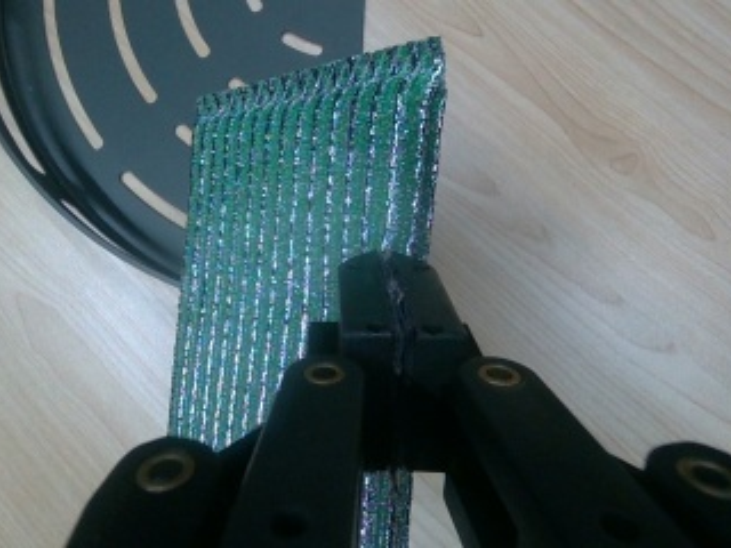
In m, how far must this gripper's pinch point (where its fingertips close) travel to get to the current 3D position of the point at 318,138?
0.050

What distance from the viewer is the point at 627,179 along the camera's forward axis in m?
0.271

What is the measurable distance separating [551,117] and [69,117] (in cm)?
27.0

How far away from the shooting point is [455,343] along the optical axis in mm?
79

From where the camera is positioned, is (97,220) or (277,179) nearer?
(277,179)

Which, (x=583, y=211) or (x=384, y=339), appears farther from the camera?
(x=583, y=211)

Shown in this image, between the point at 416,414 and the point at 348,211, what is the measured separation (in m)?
0.061

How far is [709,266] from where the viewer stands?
0.871 feet

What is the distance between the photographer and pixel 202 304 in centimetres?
16.2

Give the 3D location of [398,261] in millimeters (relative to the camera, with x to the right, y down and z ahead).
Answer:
(7, -3, 112)

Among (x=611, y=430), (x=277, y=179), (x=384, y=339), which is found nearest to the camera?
(x=384, y=339)

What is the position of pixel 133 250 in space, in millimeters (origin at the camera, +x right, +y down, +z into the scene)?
(-126, -13, 261)

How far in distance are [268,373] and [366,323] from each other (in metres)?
0.068

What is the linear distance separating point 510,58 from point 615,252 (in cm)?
12.0

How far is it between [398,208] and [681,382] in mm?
217

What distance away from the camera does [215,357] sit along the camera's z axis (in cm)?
15.8

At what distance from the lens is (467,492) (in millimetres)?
71

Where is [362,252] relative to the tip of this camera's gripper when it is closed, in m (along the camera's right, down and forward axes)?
(-0.002, -0.012, 0.011)

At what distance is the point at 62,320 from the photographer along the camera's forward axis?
0.851 ft

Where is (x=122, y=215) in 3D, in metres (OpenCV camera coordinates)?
(-0.134, -0.032, 0.265)

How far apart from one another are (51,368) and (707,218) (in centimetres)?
35.6

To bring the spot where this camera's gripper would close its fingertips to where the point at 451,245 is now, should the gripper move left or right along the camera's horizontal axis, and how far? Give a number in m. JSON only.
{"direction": "right", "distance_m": 0.043}

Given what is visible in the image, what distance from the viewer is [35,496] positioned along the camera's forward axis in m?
0.248

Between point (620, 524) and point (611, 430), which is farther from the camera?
point (611, 430)

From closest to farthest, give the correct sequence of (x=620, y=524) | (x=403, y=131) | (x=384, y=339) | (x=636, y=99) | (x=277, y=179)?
(x=620, y=524), (x=384, y=339), (x=403, y=131), (x=277, y=179), (x=636, y=99)

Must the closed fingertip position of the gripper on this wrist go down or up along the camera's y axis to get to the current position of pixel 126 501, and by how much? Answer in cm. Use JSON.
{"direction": "down", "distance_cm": 1.8}

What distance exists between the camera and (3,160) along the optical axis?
0.271m
